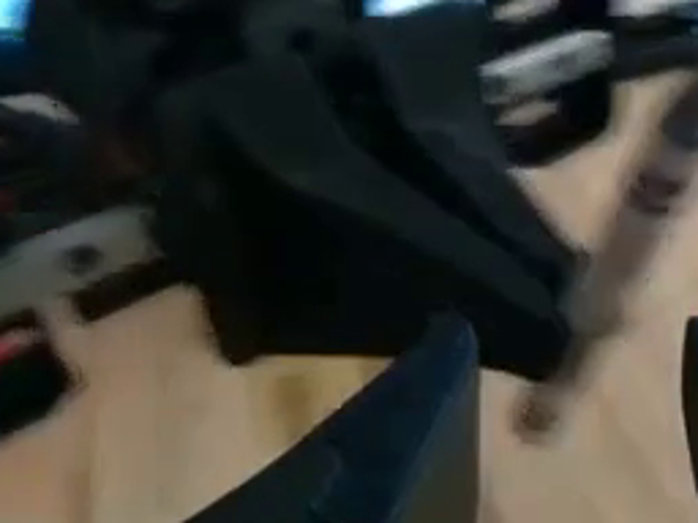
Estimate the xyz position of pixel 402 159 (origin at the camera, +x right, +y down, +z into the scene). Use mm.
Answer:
(11, -20, 170)

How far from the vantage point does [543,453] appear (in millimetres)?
417

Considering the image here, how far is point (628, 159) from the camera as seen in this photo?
59.2cm

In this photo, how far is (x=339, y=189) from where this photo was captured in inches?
5.99

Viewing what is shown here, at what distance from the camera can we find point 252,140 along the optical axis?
0.514ft

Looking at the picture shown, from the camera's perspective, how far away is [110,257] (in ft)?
0.57

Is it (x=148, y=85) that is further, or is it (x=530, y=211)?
(x=148, y=85)

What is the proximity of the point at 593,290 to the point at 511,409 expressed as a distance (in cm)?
31.9

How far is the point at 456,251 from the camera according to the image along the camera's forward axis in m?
0.14

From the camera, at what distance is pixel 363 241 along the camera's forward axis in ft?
0.49

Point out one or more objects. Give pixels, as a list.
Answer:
- crayon (653,200)

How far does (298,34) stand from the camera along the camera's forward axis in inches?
7.22

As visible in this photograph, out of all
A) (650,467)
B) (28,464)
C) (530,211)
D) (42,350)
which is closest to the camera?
(530,211)

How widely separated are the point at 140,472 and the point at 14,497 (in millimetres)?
58

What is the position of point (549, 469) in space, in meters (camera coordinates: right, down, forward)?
(0.094, 0.097, 0.409)

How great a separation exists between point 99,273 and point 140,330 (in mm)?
376

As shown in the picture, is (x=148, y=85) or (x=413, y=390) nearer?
(x=413, y=390)

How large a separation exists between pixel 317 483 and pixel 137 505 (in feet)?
1.30
